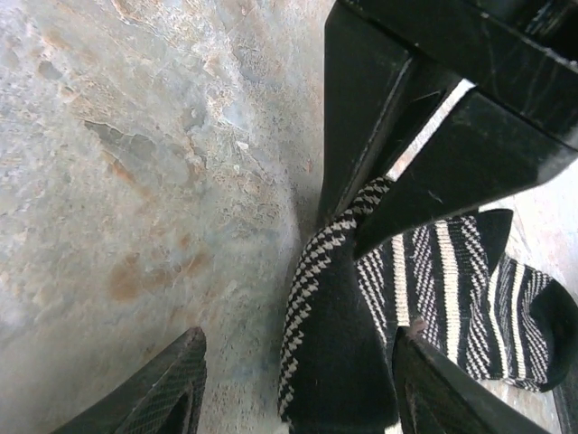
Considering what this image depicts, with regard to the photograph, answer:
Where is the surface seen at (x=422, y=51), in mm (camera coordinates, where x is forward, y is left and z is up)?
(68, -25, 32)

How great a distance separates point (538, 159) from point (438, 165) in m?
0.018

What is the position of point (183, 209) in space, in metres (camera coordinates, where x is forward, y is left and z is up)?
(0.110, 0.034, 0.003)

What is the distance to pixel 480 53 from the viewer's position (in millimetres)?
57

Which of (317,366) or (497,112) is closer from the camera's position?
(497,112)

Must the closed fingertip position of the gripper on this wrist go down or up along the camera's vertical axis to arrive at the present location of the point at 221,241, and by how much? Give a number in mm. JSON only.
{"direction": "up", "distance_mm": 27}

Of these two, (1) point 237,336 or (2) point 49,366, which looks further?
(1) point 237,336

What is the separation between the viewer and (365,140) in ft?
0.272

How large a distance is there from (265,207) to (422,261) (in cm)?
9.0

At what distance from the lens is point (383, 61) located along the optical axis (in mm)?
69

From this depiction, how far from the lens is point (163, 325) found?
0.326 ft

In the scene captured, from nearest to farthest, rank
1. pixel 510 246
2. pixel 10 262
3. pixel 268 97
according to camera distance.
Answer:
pixel 10 262
pixel 268 97
pixel 510 246

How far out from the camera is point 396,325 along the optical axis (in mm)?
154

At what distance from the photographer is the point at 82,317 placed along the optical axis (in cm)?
8.7

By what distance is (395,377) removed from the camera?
9.6 cm

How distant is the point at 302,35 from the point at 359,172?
0.101m

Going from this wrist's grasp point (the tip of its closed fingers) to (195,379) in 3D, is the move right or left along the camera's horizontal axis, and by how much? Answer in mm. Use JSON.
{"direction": "left", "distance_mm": 26}

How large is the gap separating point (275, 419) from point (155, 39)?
5.19 inches

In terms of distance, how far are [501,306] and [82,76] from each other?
0.256 metres

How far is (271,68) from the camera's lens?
147 mm

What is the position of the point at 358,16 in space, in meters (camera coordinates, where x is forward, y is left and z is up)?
(0.067, -0.013, 0.038)

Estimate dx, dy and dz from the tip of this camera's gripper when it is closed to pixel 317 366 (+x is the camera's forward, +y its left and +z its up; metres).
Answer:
(0.004, -0.005, -0.007)

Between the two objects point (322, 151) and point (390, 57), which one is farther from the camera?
point (322, 151)

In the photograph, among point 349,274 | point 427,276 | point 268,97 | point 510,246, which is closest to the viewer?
point 349,274

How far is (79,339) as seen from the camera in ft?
0.282

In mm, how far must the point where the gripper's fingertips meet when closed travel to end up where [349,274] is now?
27

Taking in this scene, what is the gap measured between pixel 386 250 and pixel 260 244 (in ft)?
0.205
